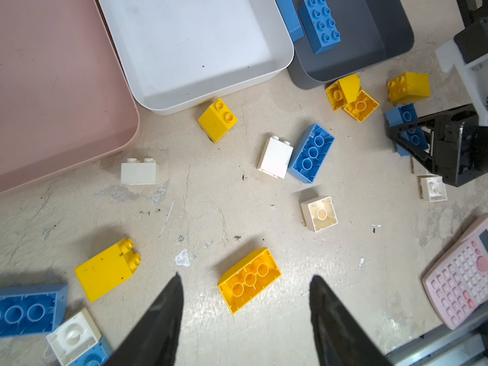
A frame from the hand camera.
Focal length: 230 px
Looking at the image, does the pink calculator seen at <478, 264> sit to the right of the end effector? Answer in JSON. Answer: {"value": true}
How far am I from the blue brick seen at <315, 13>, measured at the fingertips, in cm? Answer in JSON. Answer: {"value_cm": 31.8}
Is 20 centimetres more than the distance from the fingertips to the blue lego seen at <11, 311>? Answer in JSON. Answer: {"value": false}
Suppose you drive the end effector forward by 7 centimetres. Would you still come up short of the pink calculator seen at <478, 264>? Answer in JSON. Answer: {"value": true}
